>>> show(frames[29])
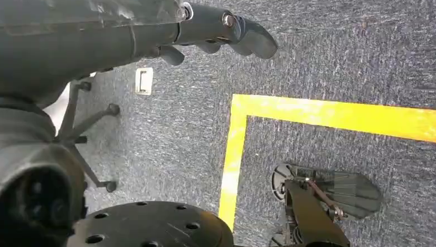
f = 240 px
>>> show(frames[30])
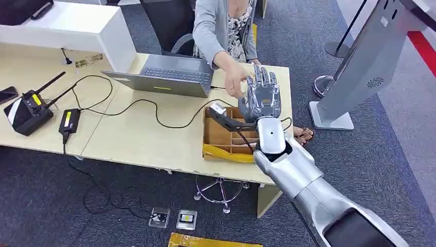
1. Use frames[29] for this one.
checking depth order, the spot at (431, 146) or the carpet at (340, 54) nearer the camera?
spot at (431, 146)
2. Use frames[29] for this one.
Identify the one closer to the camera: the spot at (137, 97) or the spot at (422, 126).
spot at (422, 126)
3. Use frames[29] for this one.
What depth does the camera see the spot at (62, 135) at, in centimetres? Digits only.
104.2
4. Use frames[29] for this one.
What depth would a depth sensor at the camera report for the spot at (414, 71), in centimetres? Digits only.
42.5
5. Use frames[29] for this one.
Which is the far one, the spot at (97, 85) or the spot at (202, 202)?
spot at (97, 85)
